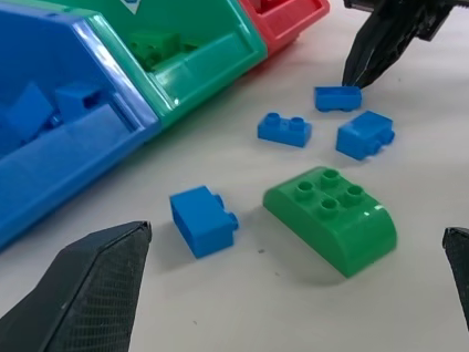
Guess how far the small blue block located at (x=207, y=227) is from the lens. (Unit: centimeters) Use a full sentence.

The range from the camera to the small blue block located at (x=207, y=227) is 18.8 centimeters.

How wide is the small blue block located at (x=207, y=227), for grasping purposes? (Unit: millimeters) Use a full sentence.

In reality, the small blue block located at (x=207, y=227) is 22 millimeters wide.

